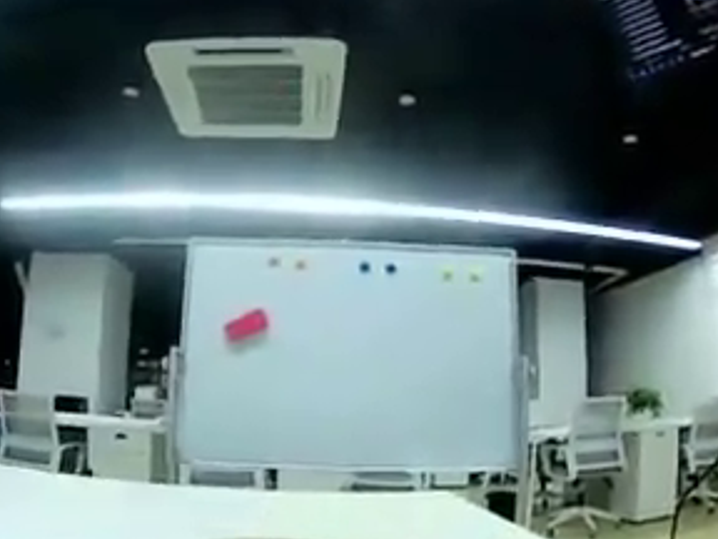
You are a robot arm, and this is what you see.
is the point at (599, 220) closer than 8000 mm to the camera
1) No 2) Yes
2)
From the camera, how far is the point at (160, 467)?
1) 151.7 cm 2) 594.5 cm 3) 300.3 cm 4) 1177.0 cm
3)
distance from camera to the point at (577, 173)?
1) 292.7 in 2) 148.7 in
2)
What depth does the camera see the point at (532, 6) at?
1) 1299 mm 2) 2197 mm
2)
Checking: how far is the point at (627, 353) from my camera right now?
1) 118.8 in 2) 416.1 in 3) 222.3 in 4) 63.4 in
3)
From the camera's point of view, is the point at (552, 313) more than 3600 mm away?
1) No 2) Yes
2)
